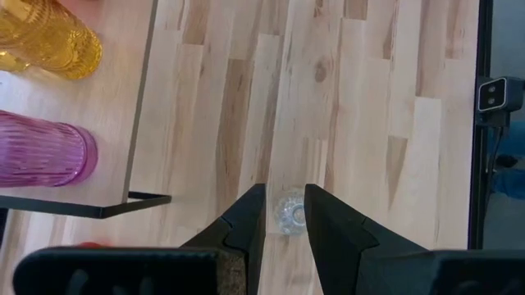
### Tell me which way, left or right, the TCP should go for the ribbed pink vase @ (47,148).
Left, no doubt.

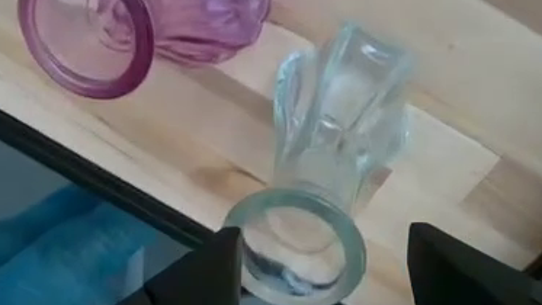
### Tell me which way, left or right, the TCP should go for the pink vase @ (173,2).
Left, no doubt.

